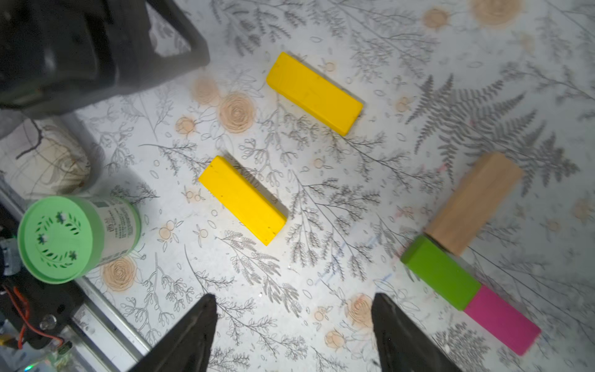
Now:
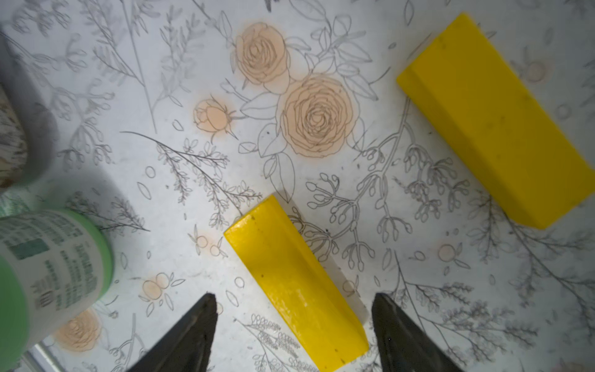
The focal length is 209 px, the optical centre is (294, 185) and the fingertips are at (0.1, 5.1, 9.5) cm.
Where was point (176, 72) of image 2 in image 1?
[164, 108]
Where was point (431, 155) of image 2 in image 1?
[296, 116]
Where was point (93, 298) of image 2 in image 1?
[131, 244]
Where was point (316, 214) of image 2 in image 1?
[248, 161]
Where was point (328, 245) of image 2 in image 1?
[257, 176]
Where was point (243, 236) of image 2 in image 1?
[208, 177]
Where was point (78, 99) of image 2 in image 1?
[114, 135]
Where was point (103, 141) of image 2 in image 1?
[129, 153]
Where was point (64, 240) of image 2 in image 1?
[115, 204]
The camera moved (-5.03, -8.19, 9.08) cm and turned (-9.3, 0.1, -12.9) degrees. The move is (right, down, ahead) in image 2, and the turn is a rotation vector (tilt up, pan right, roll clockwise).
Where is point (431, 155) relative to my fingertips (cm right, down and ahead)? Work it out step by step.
Match in image 1: (296, 116)
Lens distortion: small
Without the rotation = (296, 116) rotated by (9.3, -0.1, 12.9) degrees = (316, 79)
Shift in x = 316 - 431 = -115 px
Pixels from centre = 316 - 294 = 22 px
Depth = (focal length · move right - pixels from centre · move ahead) / shift = (209 · (-5.03) - 22 · 9.08) / (-115) = (-1051.27 - 199.76) / (-115) = -1251.03 / (-115) = 10.9 cm
Right of the camera = (x - centre x) · depth / focal length = (431 - 294) · 10.9 / 209 = 7.1 cm
Down from the camera = (y - centre y) · depth / focal length = (155 - 185) · 10.9 / 209 = -1.6 cm
Offset = (right, down, depth) - fingertips = (7.1, -1.6, 10.9) - (0.1, 5.1, 9.5) = (7.0, -6.7, 1.4) cm
Between the fingers? no
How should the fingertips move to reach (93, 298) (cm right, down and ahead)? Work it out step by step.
Match in image 1: (131, 244)
Lens distortion: small
Without the rotation = (131, 244) rotated by (9.3, -0.1, 12.9) degrees = (128, 172)
Shift in y = 172 - 298 = -126 px
Pixels from centre = 172 - 185 = -13 px
Depth = (focal length · move down - pixels from centre · move ahead) / shift = (209 · (-8.19) - (-13) · 9.08) / (-126) = (-1711.71 - (-118.04)) / (-126) = -1593.67 / (-126) = 12.6 cm
Right of the camera ≈ -12.2 cm
Down from the camera ≈ 6.3 cm
Offset = (right, down, depth) - fingertips = (-12.2, 6.3, 12.6) - (0.1, 5.1, 9.5) = (-12.3, 1.2, 3.1) cm
Between the fingers? no
